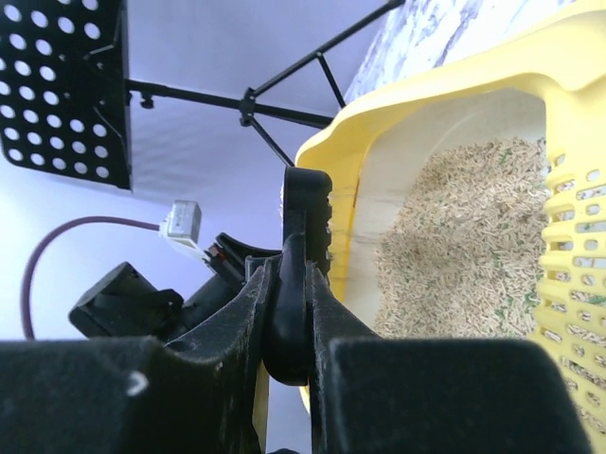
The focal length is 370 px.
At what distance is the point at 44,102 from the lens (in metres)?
0.672

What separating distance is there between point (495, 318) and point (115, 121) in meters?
0.684

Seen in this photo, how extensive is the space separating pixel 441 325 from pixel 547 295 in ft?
0.451

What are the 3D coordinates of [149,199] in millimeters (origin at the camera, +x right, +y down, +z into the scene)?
(-347, -66, 821)

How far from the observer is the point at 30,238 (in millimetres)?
751

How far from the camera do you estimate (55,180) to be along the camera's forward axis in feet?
2.580

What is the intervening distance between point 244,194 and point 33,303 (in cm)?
48.5

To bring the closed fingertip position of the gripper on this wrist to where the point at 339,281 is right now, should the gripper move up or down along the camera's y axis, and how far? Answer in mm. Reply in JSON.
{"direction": "down", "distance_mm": 40}

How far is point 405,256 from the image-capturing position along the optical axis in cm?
41.0

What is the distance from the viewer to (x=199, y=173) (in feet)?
2.823

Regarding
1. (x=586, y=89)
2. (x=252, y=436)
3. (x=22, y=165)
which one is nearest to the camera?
(x=252, y=436)

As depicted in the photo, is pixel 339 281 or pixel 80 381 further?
pixel 339 281

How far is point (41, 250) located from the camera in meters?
0.755

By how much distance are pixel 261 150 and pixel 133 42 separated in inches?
14.20

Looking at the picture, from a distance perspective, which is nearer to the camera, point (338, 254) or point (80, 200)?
point (338, 254)

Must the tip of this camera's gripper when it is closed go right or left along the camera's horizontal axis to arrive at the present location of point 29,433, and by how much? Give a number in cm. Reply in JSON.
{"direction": "left", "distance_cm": 1.7}

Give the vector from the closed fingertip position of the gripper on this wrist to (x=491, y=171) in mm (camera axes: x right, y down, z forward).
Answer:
(156, -66, 148)

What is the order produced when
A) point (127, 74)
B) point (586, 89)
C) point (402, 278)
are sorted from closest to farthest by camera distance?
1. point (586, 89)
2. point (402, 278)
3. point (127, 74)

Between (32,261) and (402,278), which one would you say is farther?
(32,261)

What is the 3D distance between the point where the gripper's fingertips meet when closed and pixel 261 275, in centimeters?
1.5

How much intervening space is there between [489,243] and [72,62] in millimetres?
712

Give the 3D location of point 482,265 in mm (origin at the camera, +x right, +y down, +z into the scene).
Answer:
(147, 30, 308)

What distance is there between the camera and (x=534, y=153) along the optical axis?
25.4 centimetres

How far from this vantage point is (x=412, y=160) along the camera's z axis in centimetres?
39.7

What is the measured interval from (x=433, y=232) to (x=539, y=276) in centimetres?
13.8

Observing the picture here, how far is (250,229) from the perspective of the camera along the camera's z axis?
0.849 meters

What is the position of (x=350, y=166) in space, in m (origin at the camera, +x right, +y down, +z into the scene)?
(0.050, -0.068, 0.408)
